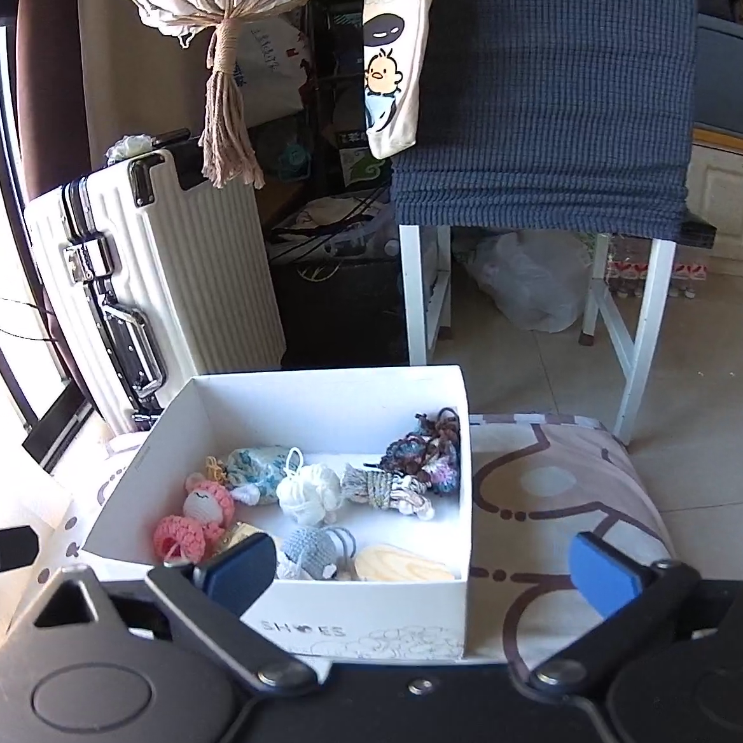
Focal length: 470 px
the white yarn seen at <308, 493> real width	5.8 cm.
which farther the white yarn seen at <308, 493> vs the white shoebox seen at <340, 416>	The white shoebox.
